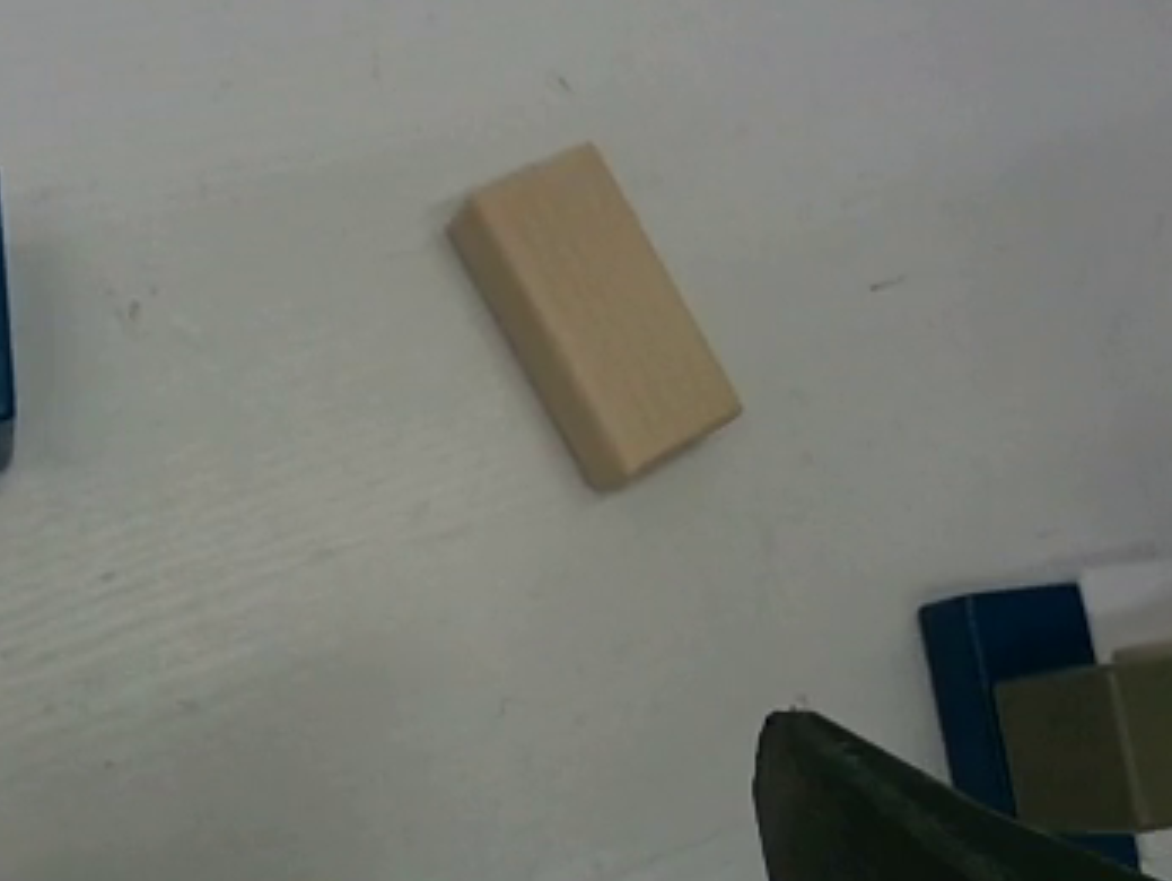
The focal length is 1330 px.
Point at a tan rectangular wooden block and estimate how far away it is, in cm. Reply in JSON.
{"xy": [557, 255], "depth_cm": 24.3}
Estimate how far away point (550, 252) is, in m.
0.24
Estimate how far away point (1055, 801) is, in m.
0.25
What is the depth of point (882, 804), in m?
0.12
